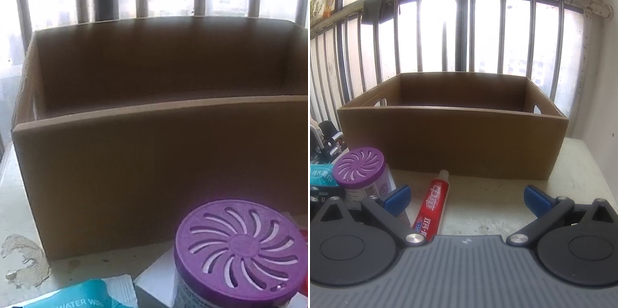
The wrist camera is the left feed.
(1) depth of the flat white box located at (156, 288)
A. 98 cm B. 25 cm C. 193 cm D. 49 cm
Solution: B
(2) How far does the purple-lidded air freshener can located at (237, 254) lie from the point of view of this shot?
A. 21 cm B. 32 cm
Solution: A
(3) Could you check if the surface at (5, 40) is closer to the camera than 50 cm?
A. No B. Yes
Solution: A
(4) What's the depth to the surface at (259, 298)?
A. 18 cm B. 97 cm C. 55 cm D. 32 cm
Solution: A
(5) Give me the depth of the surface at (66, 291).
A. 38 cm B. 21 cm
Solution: B
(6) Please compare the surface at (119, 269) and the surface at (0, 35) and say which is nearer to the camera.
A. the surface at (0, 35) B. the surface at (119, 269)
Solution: B
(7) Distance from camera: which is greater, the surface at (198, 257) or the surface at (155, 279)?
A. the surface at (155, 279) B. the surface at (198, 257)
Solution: A
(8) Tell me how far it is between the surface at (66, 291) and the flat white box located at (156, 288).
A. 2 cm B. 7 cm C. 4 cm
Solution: B
